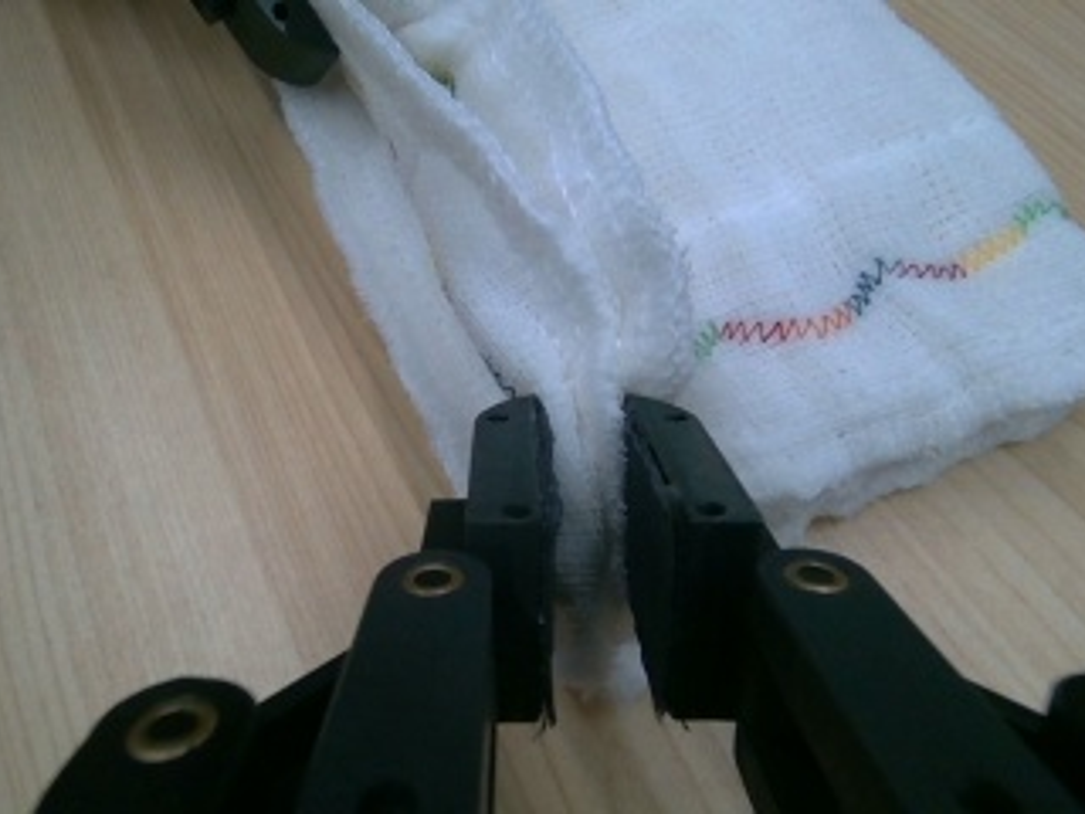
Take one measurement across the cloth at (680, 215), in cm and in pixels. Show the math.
Real span ≈ 12.2 cm
Endpoints: (405, 380), (943, 58)
Span in the image = √((943 − 405)² + (380 − 58)²) = 627 px
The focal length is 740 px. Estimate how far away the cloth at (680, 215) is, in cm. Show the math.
Depth = focal length × real span / span in the image = 740 × 12.2 / 627 = 14.4 cm
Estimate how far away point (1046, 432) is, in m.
0.141
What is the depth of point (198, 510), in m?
0.128
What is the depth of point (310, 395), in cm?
14.0
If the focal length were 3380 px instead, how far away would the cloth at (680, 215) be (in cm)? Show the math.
Depth = focal length × real span / span in the image = 3380 × 12.2 / 627 = 65.8 cm
